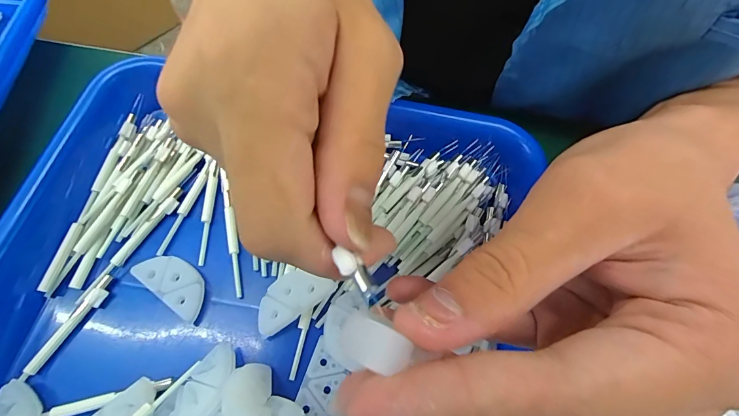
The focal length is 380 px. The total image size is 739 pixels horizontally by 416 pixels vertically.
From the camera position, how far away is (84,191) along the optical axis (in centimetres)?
19.4

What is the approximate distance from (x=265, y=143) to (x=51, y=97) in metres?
0.225

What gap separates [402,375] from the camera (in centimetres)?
8.2

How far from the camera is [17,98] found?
0.720 feet

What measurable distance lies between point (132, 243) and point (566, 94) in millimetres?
249

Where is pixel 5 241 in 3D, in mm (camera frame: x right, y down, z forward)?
(-158, 15, 165)

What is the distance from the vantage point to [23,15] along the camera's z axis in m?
0.218

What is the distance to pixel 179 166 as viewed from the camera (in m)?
0.207

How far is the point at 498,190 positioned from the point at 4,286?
0.237 m

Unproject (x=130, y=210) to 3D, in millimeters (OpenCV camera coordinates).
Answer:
(-123, 1, 195)

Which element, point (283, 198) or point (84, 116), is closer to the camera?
point (283, 198)

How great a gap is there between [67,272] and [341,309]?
0.436ft

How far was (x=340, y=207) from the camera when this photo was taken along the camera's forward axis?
101mm

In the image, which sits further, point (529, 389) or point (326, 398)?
point (326, 398)

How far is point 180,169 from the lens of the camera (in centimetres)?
20.6

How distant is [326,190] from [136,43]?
3.886 feet

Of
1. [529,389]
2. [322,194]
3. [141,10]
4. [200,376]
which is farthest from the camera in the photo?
[141,10]

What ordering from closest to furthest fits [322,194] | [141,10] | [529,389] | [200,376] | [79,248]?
[529,389] < [322,194] < [200,376] < [79,248] < [141,10]

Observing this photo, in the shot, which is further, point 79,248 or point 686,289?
point 79,248

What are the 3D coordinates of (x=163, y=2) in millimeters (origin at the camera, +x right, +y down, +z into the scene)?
(-573, -571, 1056)

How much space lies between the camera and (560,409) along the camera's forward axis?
77mm

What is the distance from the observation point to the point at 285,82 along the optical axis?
95 mm

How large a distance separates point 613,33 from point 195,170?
0.217 metres
